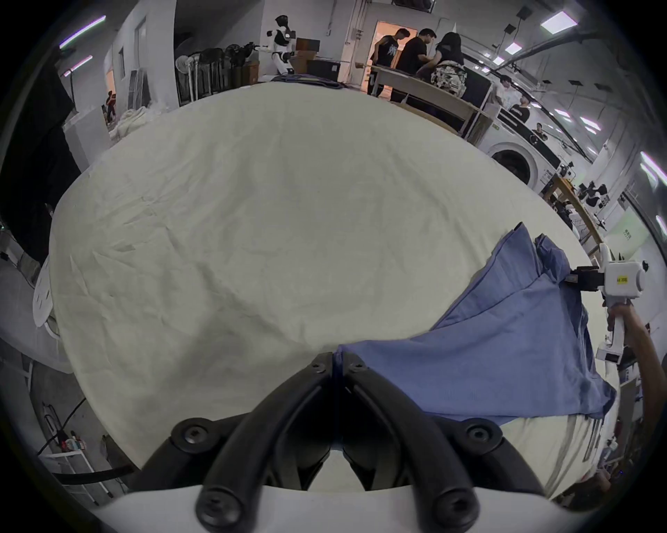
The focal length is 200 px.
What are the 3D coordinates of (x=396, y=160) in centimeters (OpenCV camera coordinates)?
(10.5, -17.9, 28.9)

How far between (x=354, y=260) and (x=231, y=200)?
0.14 m

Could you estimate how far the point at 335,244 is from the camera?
0.588 feet

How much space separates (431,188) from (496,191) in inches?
10.95

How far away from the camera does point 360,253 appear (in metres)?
0.18

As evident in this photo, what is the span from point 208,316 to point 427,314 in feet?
0.61

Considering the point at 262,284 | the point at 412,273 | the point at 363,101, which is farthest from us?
the point at 363,101

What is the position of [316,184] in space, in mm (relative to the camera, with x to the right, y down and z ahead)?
(-20, -96, 216)

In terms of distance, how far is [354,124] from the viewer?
0.35m

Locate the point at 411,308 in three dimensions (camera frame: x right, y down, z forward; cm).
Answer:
(6.8, 3.7, 16.4)

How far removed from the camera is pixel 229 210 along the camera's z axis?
17.8 cm

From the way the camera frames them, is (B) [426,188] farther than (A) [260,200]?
Yes

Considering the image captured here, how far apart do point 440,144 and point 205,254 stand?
0.60 meters

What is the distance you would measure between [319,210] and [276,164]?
3.84 inches

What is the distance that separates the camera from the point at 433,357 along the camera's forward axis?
126 mm

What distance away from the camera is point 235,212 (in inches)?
6.98

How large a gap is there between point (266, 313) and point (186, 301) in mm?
71

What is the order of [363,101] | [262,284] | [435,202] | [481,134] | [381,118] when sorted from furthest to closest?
[481,134], [363,101], [381,118], [435,202], [262,284]

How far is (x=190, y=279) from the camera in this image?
14.0 centimetres

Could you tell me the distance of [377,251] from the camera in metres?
0.18

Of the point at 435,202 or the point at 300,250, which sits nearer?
the point at 300,250

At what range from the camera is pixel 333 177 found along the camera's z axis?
0.751ft
